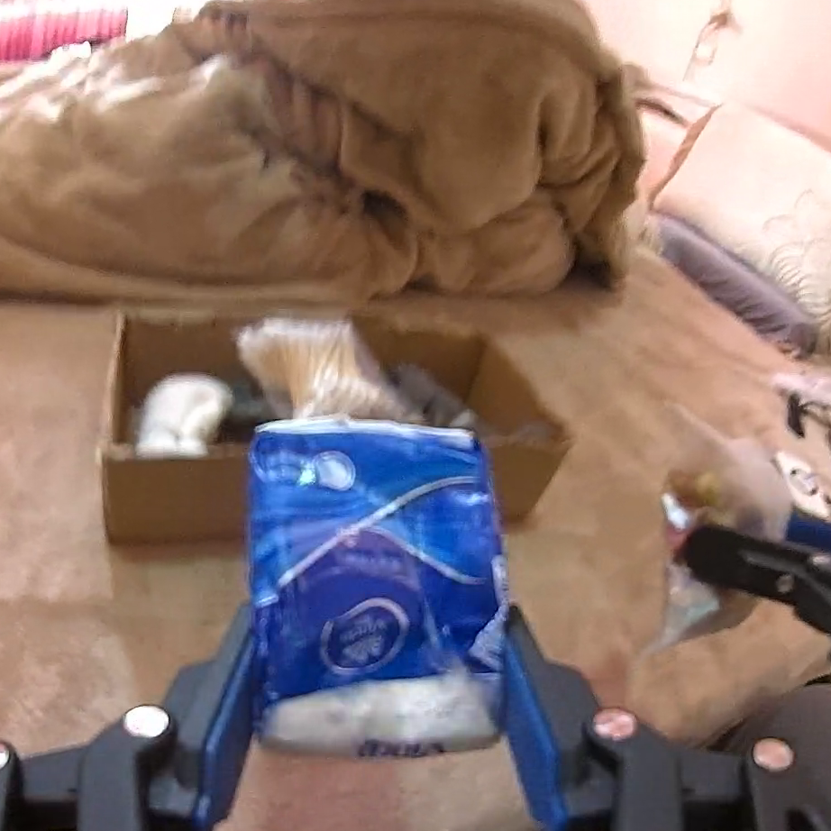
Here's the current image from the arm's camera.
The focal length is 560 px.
Operator: The blue packet wider than 0.08 metres?
Robot: No
Operator: Where is the blue packet relative to the low cardboard box located at (x=156, y=499) in the image, left or right?
Robot: Right
Operator: Destination is the blue packet. Moving the low cardboard box located at (x=156, y=499) there: closer to the camera or farther from the camera?
Robot: Closer
